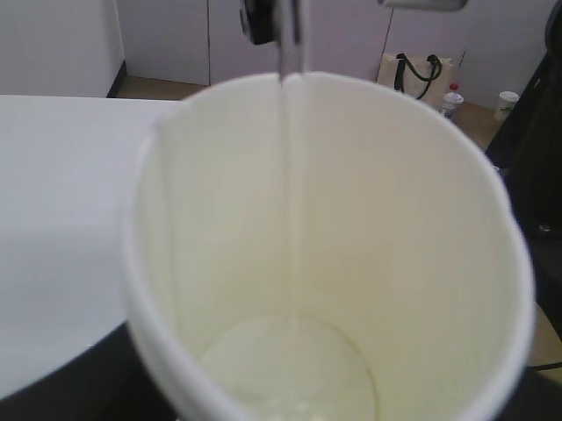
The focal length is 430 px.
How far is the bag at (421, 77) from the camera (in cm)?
199.9
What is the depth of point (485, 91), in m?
2.13
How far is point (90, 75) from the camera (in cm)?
142.6
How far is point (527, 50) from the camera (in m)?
2.00
